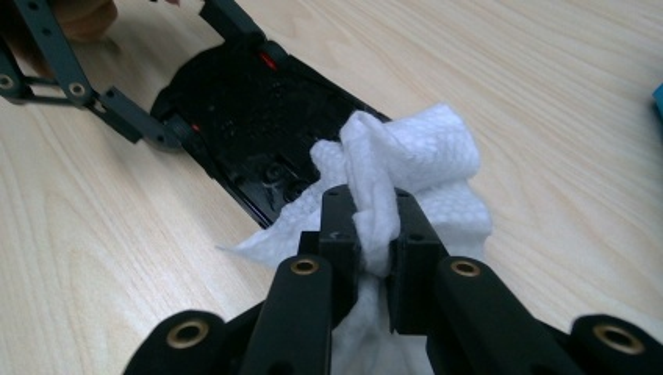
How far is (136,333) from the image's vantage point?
0.438 feet

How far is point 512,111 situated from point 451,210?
4.46 inches

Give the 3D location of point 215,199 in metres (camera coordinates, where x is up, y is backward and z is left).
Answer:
(-0.005, -0.164, 0.056)

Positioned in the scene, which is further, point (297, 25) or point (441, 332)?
point (297, 25)

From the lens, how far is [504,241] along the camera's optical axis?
14.9 centimetres

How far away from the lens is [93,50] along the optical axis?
0.224 metres

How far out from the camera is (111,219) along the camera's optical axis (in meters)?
0.160

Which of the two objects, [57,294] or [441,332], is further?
[57,294]

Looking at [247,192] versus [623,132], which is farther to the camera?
[623,132]

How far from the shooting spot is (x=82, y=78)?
138 millimetres

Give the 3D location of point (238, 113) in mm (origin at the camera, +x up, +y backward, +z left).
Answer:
(34, -155, 42)

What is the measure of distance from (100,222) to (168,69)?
0.106 meters

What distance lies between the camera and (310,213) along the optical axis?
0.354ft

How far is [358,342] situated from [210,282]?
84 millimetres

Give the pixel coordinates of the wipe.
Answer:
[390,180]

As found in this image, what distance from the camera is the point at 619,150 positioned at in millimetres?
171

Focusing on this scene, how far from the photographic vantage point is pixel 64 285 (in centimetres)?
14.4

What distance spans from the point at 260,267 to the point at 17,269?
108 mm
